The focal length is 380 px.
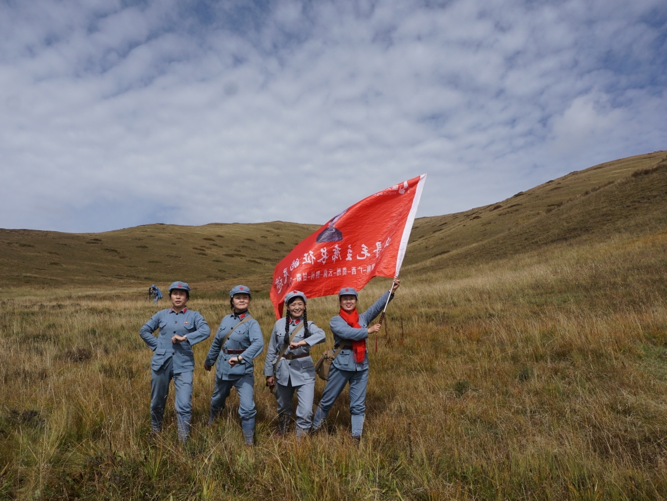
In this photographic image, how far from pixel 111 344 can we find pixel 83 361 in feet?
7.65

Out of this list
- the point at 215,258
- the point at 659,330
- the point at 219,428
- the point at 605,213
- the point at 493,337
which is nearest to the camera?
the point at 219,428

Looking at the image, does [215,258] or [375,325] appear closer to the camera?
[375,325]

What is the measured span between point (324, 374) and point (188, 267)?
221 ft

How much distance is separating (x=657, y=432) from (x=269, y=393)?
19.1 ft

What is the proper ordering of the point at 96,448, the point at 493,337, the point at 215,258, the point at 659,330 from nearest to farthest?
the point at 96,448 → the point at 659,330 → the point at 493,337 → the point at 215,258

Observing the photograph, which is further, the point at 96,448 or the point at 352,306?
the point at 352,306

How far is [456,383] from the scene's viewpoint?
7.10m

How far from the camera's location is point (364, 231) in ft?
22.5

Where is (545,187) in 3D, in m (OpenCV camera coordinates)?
(38.31, -11.46, 69.75)

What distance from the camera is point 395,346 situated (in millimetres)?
10457

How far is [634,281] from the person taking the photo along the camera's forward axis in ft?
44.5

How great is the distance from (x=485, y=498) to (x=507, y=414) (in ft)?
7.46

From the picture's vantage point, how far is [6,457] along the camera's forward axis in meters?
4.07

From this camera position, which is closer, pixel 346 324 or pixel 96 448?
pixel 96 448

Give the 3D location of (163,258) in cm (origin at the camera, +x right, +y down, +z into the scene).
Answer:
(-3161, 143, 7016)

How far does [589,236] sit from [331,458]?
93.3ft

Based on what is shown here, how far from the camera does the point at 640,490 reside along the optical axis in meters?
3.39

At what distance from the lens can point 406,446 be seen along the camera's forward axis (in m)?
4.61

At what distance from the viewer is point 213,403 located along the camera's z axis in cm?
582

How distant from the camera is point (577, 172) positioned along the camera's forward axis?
261 feet

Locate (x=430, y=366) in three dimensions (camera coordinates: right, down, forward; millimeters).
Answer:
(2078, 2486, 8369)

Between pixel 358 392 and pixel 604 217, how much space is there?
103 feet
